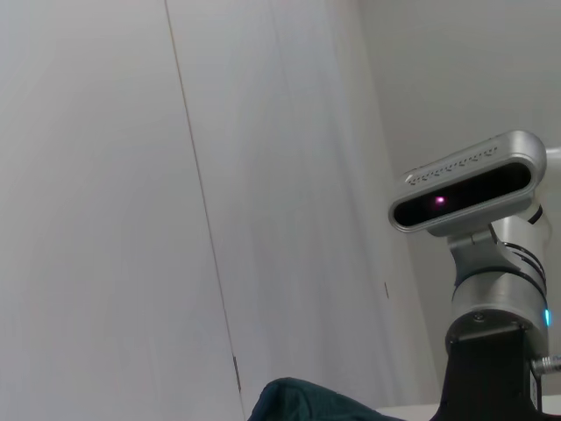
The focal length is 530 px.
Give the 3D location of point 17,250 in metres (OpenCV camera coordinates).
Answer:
(-0.213, 0.031, 0.448)

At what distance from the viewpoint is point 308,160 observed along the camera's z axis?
1.067 meters

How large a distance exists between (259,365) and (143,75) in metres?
0.415

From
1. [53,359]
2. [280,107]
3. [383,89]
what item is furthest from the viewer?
[383,89]

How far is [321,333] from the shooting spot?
958 millimetres

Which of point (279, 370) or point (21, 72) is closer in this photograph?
point (21, 72)

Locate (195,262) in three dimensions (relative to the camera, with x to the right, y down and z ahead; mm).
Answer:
(-99, 62, 663)

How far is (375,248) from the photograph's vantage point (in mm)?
1365

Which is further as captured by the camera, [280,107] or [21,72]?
[280,107]

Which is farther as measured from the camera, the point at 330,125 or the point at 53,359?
the point at 330,125

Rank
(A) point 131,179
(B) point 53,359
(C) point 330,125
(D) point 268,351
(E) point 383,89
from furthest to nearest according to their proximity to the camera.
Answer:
(E) point 383,89
(C) point 330,125
(D) point 268,351
(A) point 131,179
(B) point 53,359

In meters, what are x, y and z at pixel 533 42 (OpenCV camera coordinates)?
(0.741, -0.490, 1.547)

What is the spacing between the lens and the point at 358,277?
3.939ft

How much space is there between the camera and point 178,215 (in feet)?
2.133

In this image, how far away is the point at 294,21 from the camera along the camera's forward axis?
3.755 feet

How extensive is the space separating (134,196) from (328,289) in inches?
21.07

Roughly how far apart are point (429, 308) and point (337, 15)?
3.036 ft

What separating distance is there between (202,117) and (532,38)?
4.006ft

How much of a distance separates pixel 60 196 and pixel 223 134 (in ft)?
1.080

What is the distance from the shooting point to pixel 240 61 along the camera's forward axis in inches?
34.69

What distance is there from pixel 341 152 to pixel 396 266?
0.432m

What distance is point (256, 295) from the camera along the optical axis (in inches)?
30.71

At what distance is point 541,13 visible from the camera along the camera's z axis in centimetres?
153.5
